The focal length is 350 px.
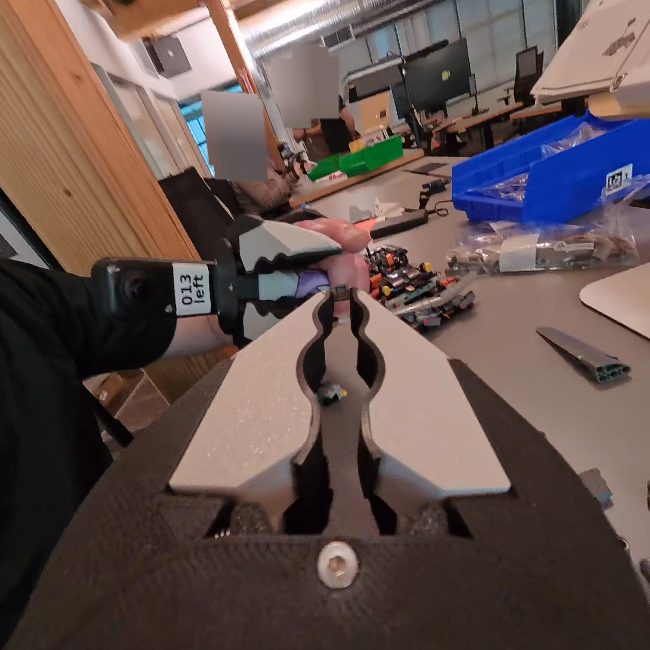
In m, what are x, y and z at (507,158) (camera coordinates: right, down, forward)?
(0.341, -0.310, 0.627)

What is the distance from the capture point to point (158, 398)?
2.32 m

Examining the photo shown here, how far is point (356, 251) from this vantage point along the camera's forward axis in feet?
0.69

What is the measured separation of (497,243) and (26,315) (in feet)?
1.78

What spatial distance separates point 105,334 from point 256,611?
44.6cm

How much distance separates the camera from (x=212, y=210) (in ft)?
4.95

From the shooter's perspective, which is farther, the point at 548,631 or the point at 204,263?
the point at 204,263

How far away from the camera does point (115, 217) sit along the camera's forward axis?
61.6 centimetres

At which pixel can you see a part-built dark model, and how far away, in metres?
(416, 292), 0.419 metres

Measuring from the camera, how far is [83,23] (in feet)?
12.28

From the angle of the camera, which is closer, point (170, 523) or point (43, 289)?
point (170, 523)

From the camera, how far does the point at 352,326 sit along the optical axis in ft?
0.42

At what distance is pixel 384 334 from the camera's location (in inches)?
4.09

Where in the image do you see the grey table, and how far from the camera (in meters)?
[599,426], 0.219 meters

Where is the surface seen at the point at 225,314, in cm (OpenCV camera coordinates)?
(-7.6, -0.8, 27.3)

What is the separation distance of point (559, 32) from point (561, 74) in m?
0.71

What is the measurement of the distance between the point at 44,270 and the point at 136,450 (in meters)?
0.44

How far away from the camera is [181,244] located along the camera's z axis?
74.5cm

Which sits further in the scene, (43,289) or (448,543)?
(43,289)
